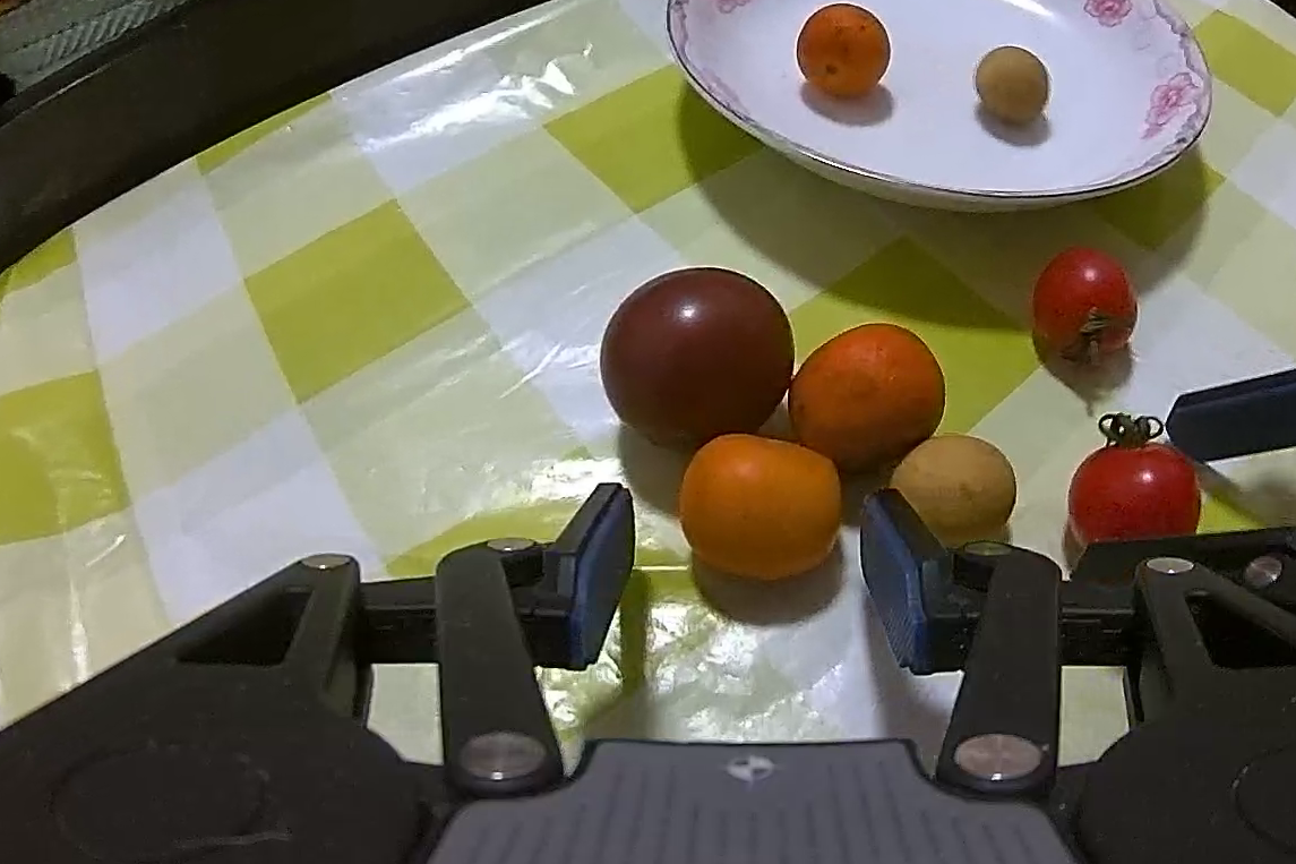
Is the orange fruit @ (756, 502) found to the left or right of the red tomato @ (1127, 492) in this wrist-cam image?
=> Left
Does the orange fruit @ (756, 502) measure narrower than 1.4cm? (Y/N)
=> N
